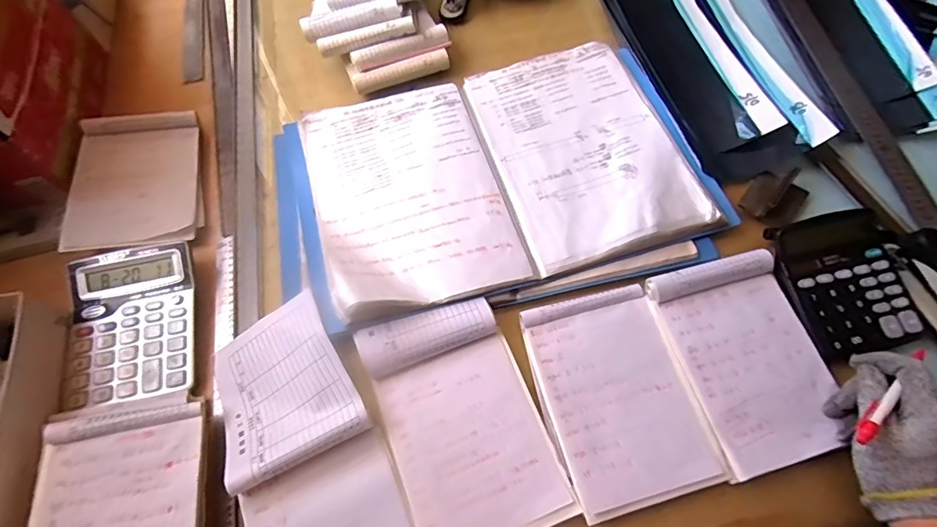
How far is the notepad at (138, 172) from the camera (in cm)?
59.1
